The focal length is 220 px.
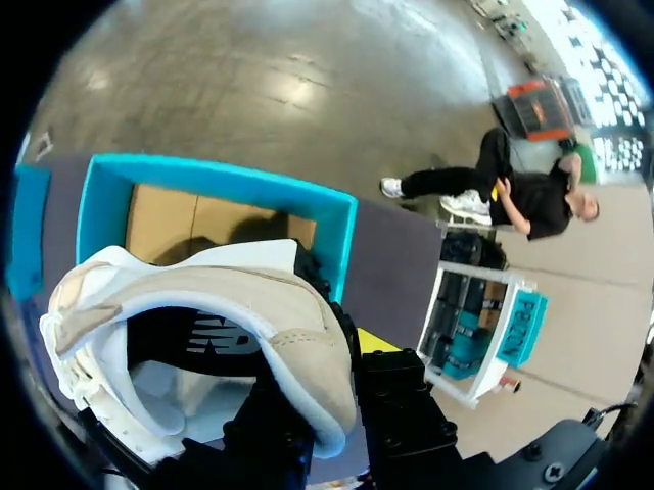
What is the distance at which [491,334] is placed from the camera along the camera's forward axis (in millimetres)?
1100

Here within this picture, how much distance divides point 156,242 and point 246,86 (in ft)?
3.940

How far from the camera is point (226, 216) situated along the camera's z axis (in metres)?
0.308

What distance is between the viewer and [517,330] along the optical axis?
0.780 meters

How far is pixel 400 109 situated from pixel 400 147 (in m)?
0.350

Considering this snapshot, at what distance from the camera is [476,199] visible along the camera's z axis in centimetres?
85.2

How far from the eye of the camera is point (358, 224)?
408 millimetres

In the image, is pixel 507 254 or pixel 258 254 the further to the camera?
pixel 507 254

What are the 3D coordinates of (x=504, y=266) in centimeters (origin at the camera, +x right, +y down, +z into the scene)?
(144.0, 14.1, 150.4)

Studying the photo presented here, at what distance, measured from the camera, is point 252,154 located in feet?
3.217

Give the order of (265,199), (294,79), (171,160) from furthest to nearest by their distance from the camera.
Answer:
(294,79) > (265,199) > (171,160)

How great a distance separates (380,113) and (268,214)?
134.3cm

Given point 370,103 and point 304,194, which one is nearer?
point 304,194

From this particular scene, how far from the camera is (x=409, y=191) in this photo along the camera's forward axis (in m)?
1.219

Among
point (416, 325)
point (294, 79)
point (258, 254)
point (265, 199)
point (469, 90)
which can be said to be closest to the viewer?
point (258, 254)

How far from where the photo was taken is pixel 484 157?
844 millimetres

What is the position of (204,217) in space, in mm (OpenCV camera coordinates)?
(-220, -53, 294)

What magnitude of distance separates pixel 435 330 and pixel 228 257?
152.3 cm

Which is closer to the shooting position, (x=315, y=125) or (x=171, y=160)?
(x=171, y=160)

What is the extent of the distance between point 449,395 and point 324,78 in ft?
8.536

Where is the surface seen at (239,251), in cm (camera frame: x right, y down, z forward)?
(-6.0, 0.0, 11.7)

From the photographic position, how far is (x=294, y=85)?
1.023m

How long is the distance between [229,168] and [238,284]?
164mm
